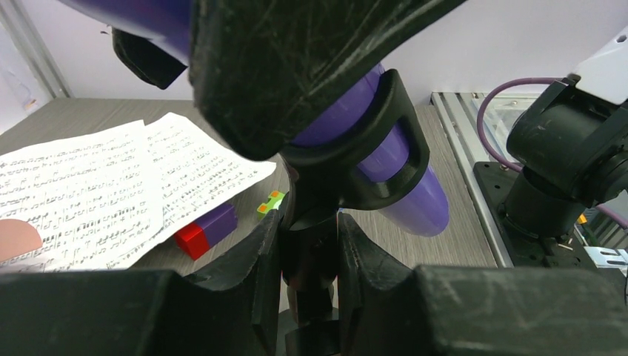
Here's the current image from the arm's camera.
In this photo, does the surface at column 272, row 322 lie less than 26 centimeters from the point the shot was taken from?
yes

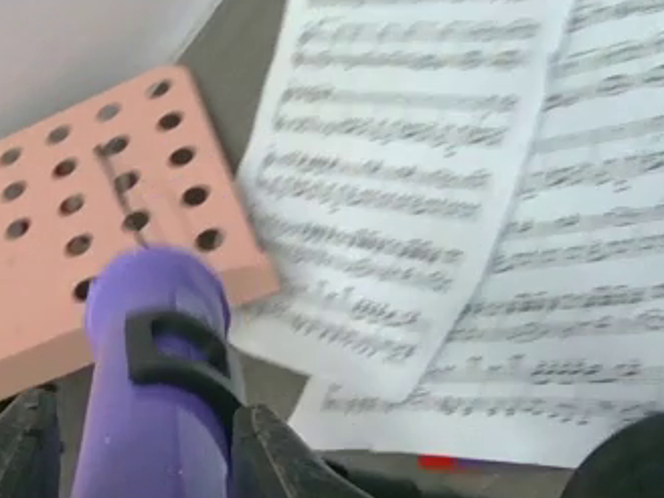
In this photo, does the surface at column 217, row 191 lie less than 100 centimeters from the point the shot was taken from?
yes

